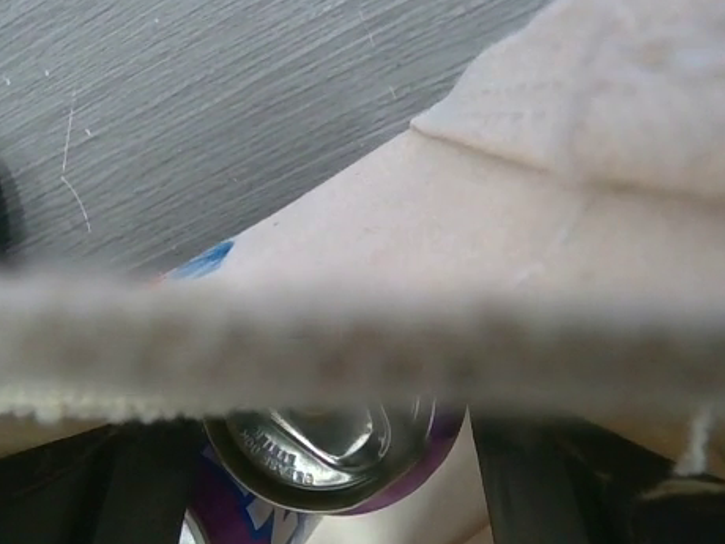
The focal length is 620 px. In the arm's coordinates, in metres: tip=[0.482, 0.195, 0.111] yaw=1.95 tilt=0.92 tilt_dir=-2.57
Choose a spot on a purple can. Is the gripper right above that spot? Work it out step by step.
Purple can: at (322, 461)
Going straight down, the gripper lands at: (397, 351)
Gap right in the image: about 0.002 m
Gap up in the image: about -0.016 m
Image right, in the arm's axes = (cos(yaw), sin(yaw)) = (cos(1.95), sin(1.95)) = (-0.370, 0.929)
Image up, in the arm's axes = (-sin(yaw), cos(yaw)) = (-0.929, -0.370)
Move = gap right * image right + gap up * image up = 0.002 * (-0.370, 0.929) + (-0.016) * (-0.929, -0.370) = (0.014, 0.008) m
New position = tip + move = (0.482, 0.195) + (0.014, 0.008) = (0.496, 0.203) m
Length of the move = sqrt(0.014^2 + 0.008^2) = 0.016 m
Lined up (within 0.02 m)? 0.016 < 0.02, so yes
